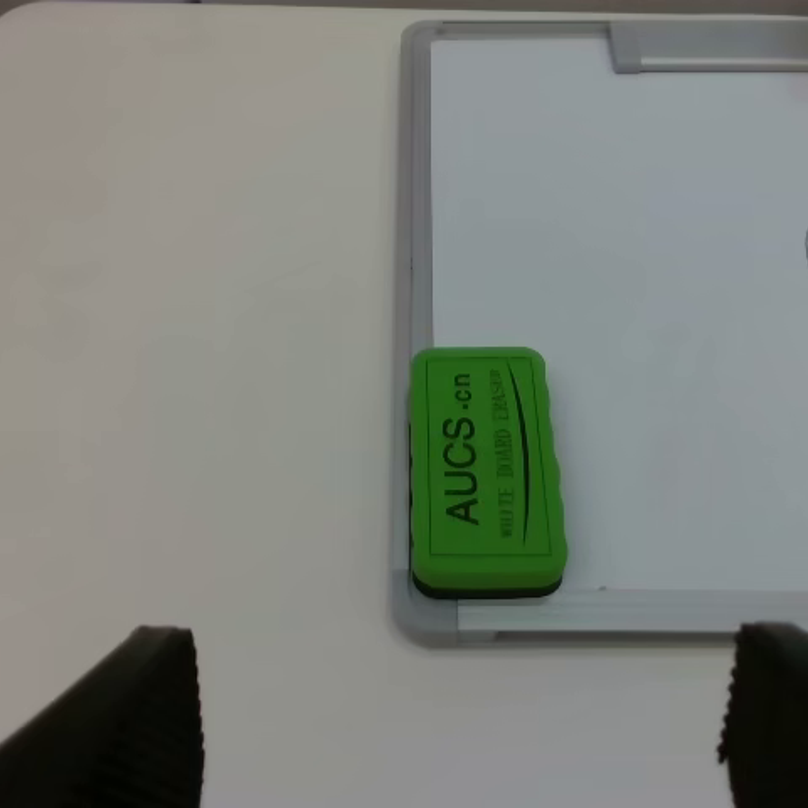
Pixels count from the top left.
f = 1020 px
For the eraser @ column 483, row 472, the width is 5 centimetres.
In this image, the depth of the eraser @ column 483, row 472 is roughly 38 centimetres.
